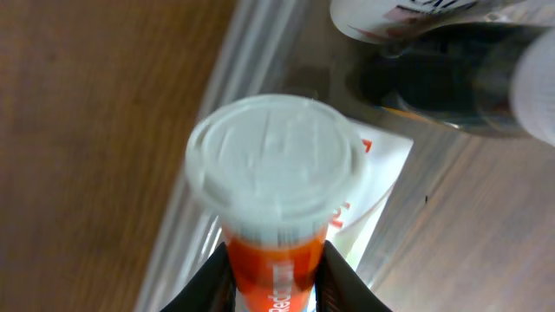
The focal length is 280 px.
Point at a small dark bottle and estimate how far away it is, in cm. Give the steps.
Pixel: (466, 77)
Edges: (451, 126), (465, 23)
Apparent span = sqrt((465 - 451)**2 + (126 - 23)**2) = 104 px
True span ~ 3.3 cm
Distance from the camera = focal length * true span / apparent span = 280 * 3.3 / 104 = 8.9 cm
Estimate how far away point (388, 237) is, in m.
0.186
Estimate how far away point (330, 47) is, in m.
0.155
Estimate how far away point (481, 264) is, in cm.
18.8
